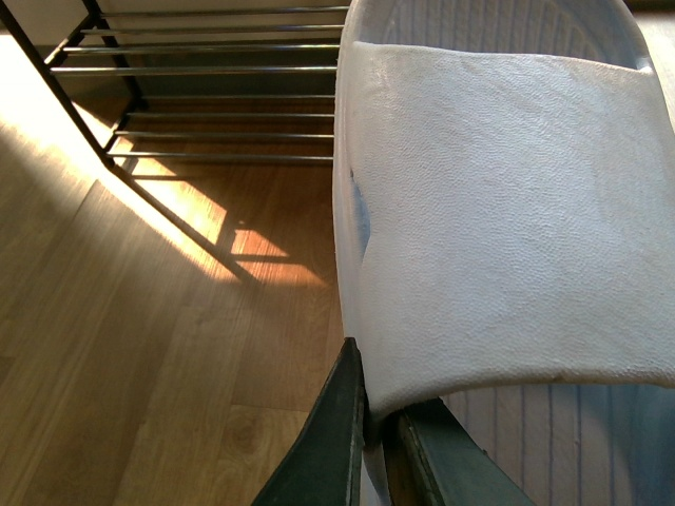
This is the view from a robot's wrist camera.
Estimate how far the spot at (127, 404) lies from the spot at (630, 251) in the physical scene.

61.1 cm

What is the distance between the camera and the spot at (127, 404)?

55.0 cm

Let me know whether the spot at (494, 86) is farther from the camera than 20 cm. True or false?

false

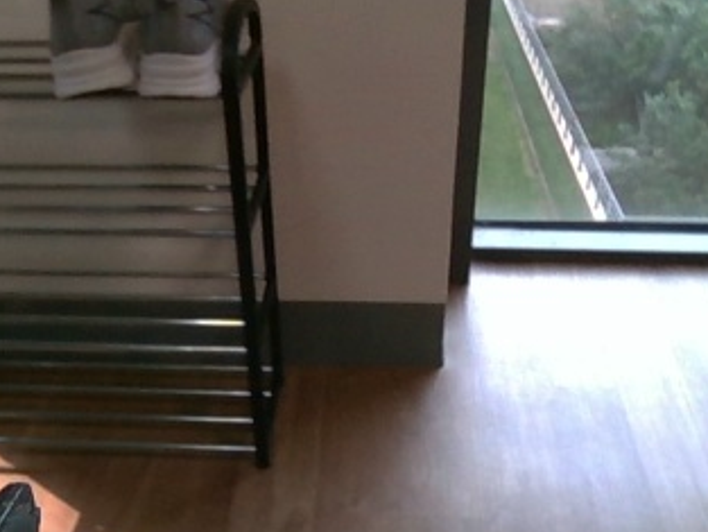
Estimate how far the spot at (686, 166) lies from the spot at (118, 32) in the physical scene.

100.9 cm

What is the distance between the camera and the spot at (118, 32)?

91.3 cm

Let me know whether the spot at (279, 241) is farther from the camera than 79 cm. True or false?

true

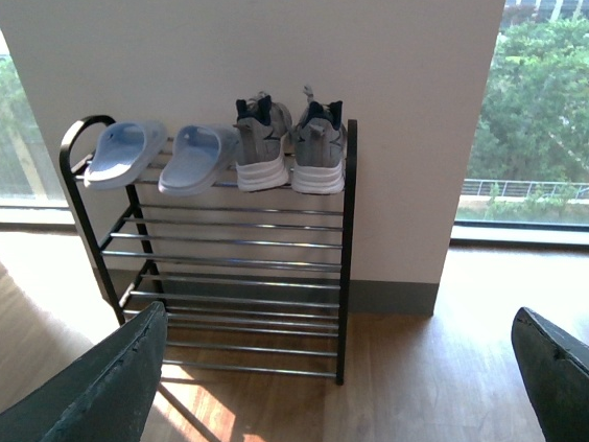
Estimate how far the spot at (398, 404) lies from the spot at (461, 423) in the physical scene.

13.1 cm

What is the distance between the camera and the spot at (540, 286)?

119.4 cm

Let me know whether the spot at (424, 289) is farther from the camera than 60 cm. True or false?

true

